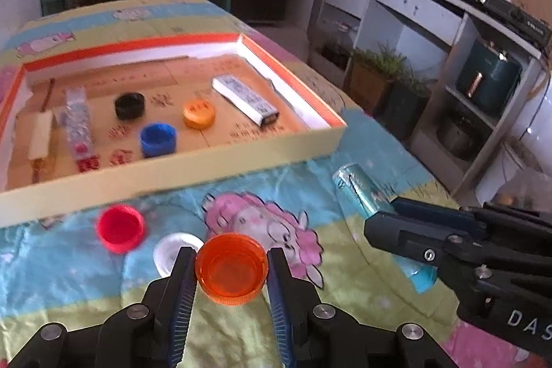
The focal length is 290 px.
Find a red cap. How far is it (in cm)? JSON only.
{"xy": [120, 226], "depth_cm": 17.8}
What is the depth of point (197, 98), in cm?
29.0
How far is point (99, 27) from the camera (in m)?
0.460
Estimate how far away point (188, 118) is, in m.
0.256
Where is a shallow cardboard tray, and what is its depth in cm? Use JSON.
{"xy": [162, 182], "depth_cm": 20.0}
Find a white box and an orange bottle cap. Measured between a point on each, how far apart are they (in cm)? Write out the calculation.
White box: at (246, 99), depth: about 28.2 cm
Orange bottle cap: at (231, 274), depth: about 12.2 cm
Gap in the image plane: about 12.1 cm
Depth gap = 28.2 - 12.2 = 16.0 cm
Total distance = sqrt(gap in the image plane^2 + depth gap^2) = sqrt(12.1^2 + 16.0^2) = 20.1 cm
